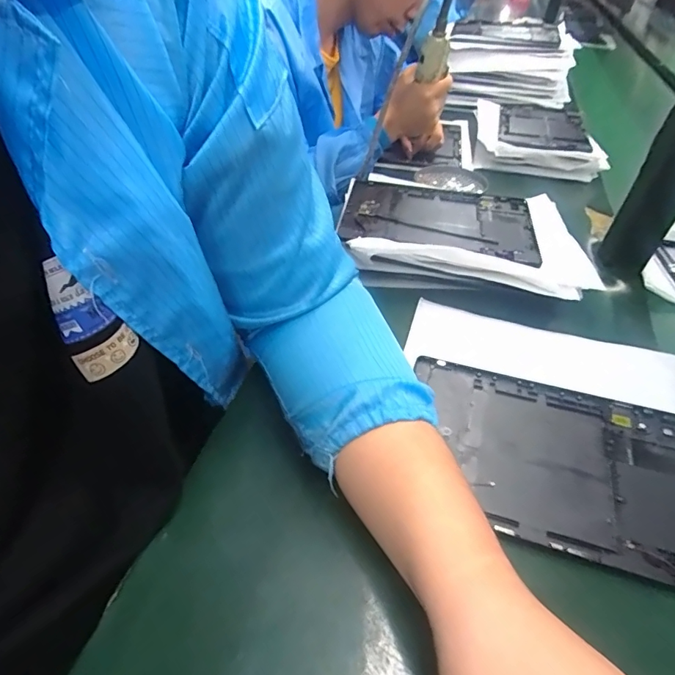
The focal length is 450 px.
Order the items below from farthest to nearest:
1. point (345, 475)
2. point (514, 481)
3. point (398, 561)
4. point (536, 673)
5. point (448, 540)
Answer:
1. point (514, 481)
2. point (345, 475)
3. point (398, 561)
4. point (448, 540)
5. point (536, 673)

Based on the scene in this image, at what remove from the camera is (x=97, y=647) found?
269mm

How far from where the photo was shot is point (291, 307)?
0.36m

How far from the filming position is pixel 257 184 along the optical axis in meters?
0.29

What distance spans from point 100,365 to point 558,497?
1.086 ft

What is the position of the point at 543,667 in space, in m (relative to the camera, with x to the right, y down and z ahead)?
(0.091, 0.146, 0.199)

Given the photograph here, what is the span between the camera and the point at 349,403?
30.7cm

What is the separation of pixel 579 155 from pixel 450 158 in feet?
0.69

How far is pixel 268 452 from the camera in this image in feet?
1.23

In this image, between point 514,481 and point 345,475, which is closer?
point 345,475

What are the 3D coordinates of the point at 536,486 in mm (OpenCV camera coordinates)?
(154, 115, 349)

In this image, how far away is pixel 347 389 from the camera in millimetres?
315

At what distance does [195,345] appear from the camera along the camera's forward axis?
0.31m

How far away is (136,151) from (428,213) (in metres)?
0.44

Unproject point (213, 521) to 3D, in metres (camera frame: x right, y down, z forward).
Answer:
(-0.090, 0.134, 0.329)

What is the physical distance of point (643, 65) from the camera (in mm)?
1838

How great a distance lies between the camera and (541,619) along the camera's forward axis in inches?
8.76

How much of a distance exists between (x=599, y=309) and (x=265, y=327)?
36.9 cm

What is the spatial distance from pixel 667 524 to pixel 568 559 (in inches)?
3.20

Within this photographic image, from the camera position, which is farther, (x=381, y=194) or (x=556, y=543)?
(x=381, y=194)

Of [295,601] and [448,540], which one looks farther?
[295,601]

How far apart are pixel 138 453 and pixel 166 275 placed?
5.03 inches

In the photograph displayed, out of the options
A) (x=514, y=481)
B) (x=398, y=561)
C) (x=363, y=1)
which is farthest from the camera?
(x=363, y=1)
